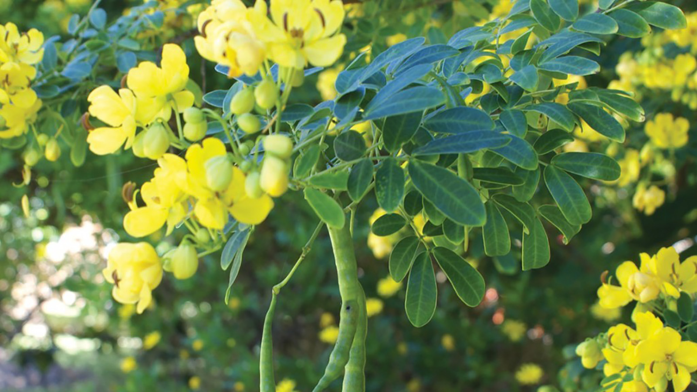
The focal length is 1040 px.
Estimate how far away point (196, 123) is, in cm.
41.6
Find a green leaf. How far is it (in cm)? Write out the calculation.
Position in the image: (463, 143)
Edges: (413, 151), (509, 136)
Size in the image = √((509 - 413)² + (151 - 136)²) = 97 px
Real size ≈ 4.0 cm
Depth = focal length · real size / size in the image = 1040 · 4.0 / 97 = 42.9 cm
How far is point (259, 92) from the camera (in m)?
0.40
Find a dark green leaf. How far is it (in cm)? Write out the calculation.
Position in the image: (448, 193)
Edges: (409, 162), (484, 220)
Size in the image = √((484 - 409)² + (220 - 162)²) = 95 px
Real size ≈ 3.8 cm
Depth = focal length · real size / size in the image = 1040 · 3.8 / 95 = 41.6 cm
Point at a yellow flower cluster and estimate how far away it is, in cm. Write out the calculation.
Position in the image: (141, 106)
Edges: (97, 153), (184, 55)
Size in the image = √((184 - 97)² + (153 - 55)²) = 131 px
Real size ≈ 5.5 cm
Depth = focal length · real size / size in the image = 1040 · 5.5 / 131 = 43.7 cm
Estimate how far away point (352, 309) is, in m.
0.45
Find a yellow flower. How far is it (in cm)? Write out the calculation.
Position in the image: (224, 199)
Edges: (186, 150), (250, 224)
Size in the image = √((250 - 186)² + (224 - 150)²) = 98 px
Real size ≈ 3.7 cm
Depth = focal length · real size / size in the image = 1040 · 3.7 / 98 = 39.3 cm
